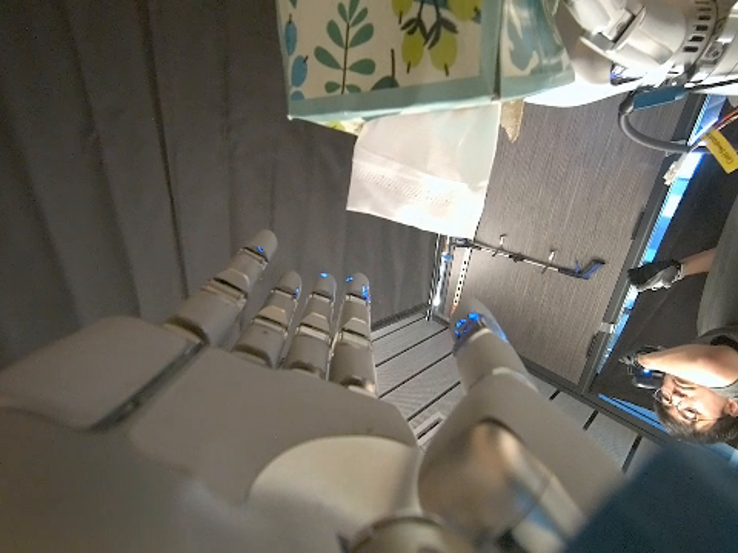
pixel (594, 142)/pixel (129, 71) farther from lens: Pixel (594, 142).
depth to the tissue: 0.143 m.
